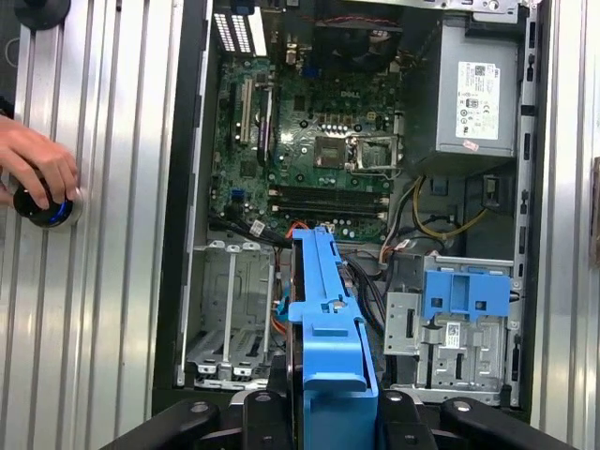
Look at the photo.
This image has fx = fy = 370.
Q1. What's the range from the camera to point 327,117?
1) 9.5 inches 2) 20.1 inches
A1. 2)

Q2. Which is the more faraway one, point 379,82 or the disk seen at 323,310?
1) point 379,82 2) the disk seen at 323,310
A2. 1)

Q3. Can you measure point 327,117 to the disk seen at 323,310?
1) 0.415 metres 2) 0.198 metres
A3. 1)

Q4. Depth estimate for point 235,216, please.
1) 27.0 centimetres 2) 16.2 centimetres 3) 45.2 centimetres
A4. 3)

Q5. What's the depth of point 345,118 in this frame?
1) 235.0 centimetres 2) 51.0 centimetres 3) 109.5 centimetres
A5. 2)

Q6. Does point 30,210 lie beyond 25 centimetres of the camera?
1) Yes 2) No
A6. 1)

